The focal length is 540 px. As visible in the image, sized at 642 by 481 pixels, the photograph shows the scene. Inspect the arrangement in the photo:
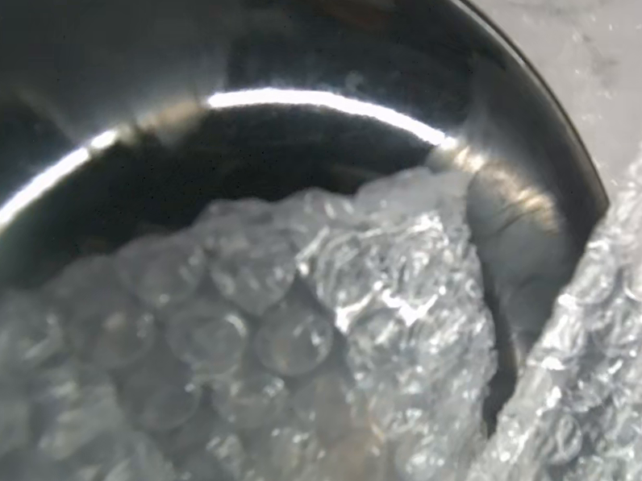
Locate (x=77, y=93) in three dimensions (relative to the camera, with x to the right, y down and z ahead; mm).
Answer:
(-30, -17, 81)

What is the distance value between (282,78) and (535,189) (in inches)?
2.11

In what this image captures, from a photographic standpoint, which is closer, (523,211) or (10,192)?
(10,192)

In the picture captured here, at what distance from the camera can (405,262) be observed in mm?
91

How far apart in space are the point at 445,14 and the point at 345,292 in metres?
0.052

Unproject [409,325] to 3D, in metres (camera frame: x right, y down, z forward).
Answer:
(0.015, 0.013, 0.088)

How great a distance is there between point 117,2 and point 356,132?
0.037 meters

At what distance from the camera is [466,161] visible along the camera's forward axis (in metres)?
0.104

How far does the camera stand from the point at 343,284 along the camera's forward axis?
0.087 m

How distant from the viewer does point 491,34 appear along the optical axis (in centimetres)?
10.4

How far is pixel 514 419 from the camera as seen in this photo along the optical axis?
96mm

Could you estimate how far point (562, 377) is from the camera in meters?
0.103

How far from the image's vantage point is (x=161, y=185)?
0.085m

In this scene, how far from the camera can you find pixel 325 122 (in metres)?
0.094
